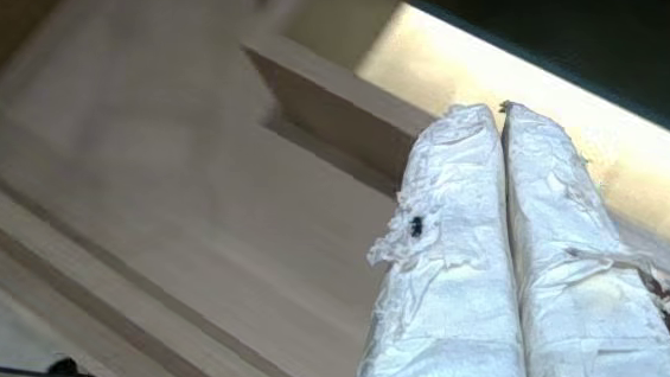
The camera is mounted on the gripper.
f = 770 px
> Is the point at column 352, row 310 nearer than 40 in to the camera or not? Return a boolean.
True
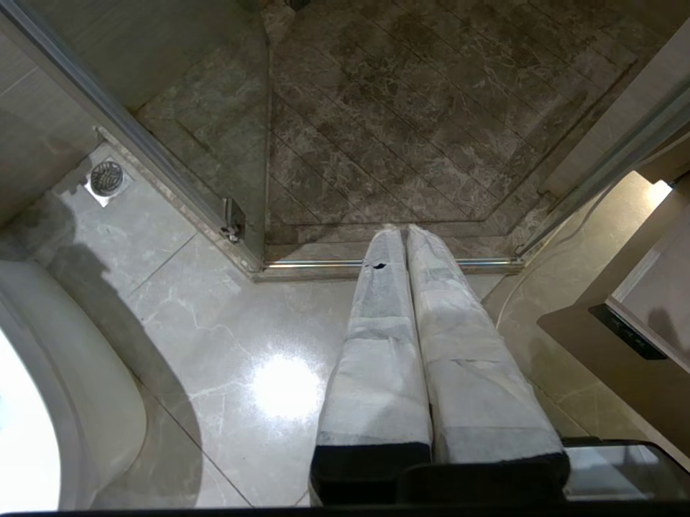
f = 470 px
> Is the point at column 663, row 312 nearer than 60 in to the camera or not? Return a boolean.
True
